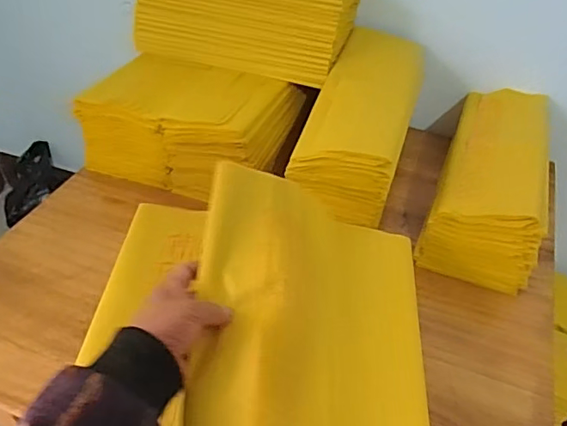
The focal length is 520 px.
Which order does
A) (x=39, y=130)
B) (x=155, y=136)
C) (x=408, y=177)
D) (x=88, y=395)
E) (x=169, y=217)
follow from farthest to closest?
(x=39, y=130) > (x=408, y=177) > (x=155, y=136) > (x=169, y=217) > (x=88, y=395)

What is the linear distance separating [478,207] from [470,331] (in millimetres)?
140

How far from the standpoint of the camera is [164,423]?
0.38 m

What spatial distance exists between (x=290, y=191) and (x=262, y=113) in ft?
0.59

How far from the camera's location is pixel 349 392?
0.42 metres

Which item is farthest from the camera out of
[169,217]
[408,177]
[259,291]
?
[408,177]

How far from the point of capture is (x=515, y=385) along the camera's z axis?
0.53 metres

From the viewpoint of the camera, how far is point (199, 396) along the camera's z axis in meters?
0.39

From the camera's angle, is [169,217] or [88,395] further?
[169,217]

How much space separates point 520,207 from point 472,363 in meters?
0.18

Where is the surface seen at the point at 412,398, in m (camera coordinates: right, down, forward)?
(0.110, 0.158, 0.438)

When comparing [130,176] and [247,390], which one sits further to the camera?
[130,176]

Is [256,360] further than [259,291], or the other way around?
[259,291]

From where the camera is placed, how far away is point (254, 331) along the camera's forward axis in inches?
16.50

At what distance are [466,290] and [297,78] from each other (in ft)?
1.22

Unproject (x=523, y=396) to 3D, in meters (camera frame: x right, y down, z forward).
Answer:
(0.243, 0.186, 0.523)

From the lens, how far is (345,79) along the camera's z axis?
2.251ft

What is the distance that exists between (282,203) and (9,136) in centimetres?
102.0

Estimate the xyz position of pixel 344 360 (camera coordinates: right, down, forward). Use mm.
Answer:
(52, 125, 439)

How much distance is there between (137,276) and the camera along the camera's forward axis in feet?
1.83

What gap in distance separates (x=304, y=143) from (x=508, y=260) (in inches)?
10.83

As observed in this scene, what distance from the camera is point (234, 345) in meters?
0.42

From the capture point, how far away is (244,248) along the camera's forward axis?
47.8cm
